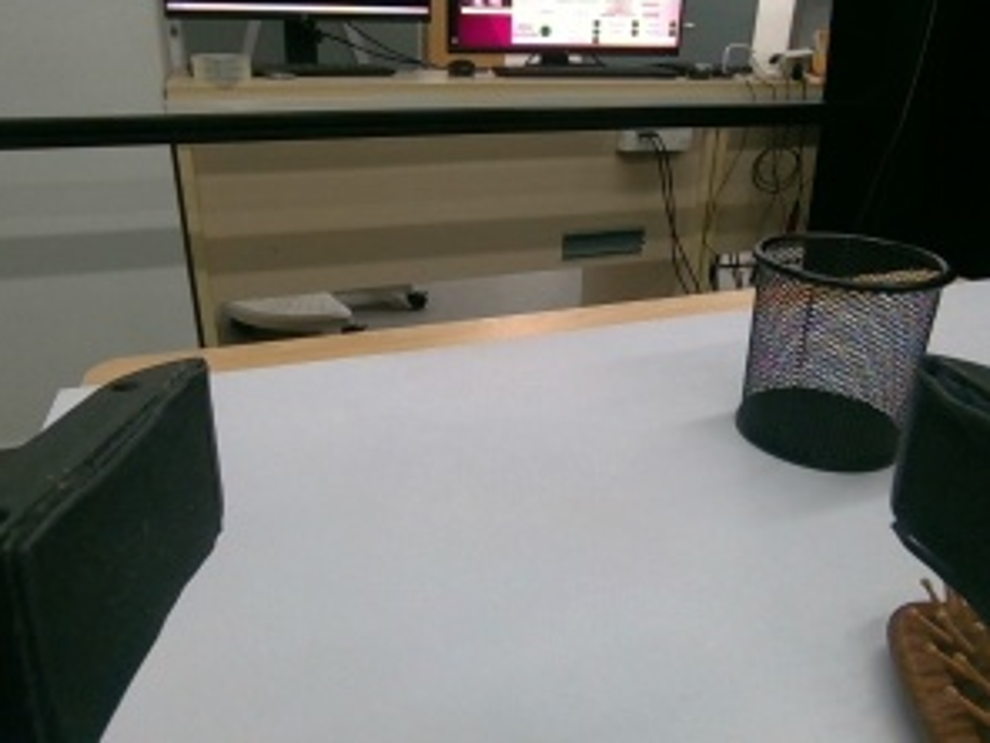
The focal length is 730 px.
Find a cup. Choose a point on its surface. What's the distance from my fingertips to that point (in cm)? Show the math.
Where the fingertips would meet: pixel (538, 389), depth ≈ 11.4 cm
Cup: pixel (847, 286), depth ≈ 31.8 cm
Ahead = object depth − fingertip depth = 31.8 − 11.4 = 20.4 cm
Right of the fingertips ≈ 15.3 cm
Down from the fingertips ≈ -3.2 cm
Total distance = √(ahead² + right² + down²) = √(20.4² + 15.3² + (-3.2)²) = 25.7 cm
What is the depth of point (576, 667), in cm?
24.0
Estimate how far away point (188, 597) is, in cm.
26.6
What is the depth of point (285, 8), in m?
1.664
